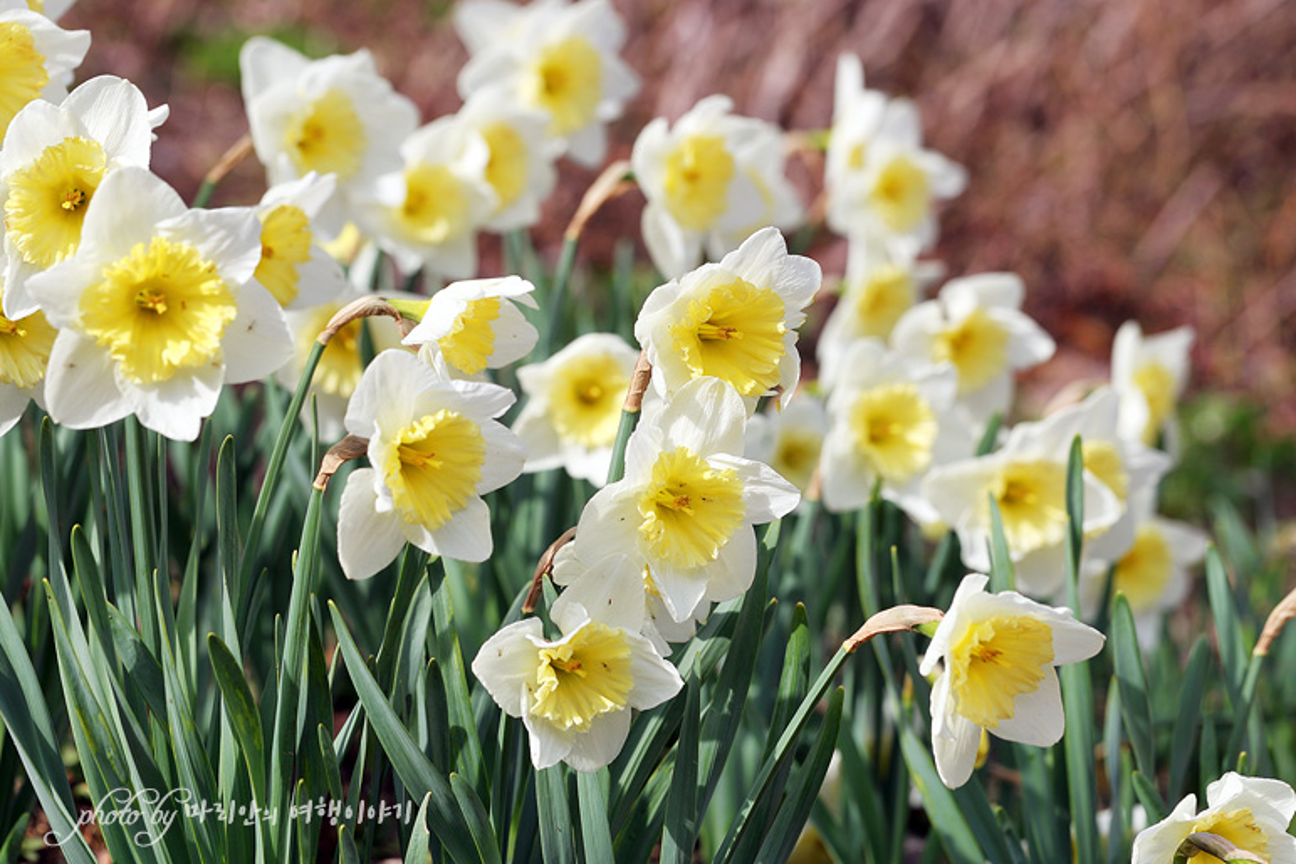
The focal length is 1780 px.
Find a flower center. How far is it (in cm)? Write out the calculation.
Pixel: (158, 311)
Endpoints: (81, 326), (232, 296)
Size in the image = sqrt((232 - 81)**2 + (326 - 296)**2) = 154 px
Real size ~ 5.7 cm
Distance = focal length * real size / size in the image = 1780 * 5.7 / 154 = 65.9 cm
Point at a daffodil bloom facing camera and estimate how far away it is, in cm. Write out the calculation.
Pixel: (156, 309)
Endpoints: (106, 423), (190, 212)
Size in the image = sqrt((190 - 106)**2 + (423 - 212)**2) = 227 px
Real size ~ 8.5 cm
Distance = focal length * real size / size in the image = 1780 * 8.5 / 227 = 66.7 cm
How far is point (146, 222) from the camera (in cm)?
66.2
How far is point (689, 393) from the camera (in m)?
0.687
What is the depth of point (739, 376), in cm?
70.3
